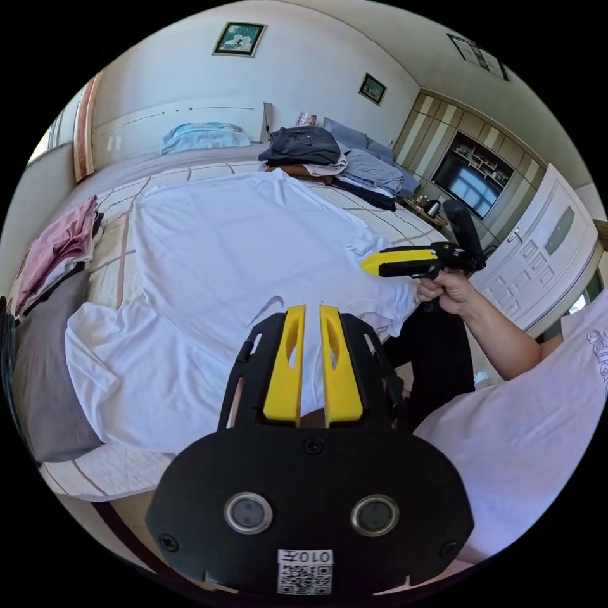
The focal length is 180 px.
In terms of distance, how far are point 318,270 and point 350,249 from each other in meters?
0.121

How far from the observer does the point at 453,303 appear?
0.211 m

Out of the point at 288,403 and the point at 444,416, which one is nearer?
the point at 288,403

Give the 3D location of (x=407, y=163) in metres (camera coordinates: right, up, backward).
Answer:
(2.083, 2.989, -2.519)

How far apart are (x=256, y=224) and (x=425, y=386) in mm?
561

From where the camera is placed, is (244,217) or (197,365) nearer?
(197,365)

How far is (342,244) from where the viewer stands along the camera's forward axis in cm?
37.6

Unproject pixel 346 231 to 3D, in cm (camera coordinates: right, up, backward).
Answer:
(10.4, 19.9, -42.0)

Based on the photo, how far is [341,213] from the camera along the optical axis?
481 millimetres

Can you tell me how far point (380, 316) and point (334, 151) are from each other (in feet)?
2.407

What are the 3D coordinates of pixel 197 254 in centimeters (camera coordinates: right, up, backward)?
(-18.2, 9.3, -25.7)

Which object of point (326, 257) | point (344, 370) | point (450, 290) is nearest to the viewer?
point (344, 370)

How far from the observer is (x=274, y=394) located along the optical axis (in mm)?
68

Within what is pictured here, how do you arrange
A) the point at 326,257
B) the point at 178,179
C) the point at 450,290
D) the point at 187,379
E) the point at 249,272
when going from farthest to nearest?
the point at 178,179 > the point at 326,257 > the point at 249,272 > the point at 450,290 > the point at 187,379

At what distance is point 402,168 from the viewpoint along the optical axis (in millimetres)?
2510

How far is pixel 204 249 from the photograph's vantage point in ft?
0.875

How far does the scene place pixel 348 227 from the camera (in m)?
0.436

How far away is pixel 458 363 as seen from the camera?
34.2 cm

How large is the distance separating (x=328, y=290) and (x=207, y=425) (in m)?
0.251

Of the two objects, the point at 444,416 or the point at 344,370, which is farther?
the point at 444,416

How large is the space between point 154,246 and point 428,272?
1.463ft

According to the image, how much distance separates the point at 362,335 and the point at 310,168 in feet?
2.558

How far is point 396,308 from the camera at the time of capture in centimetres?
33.3
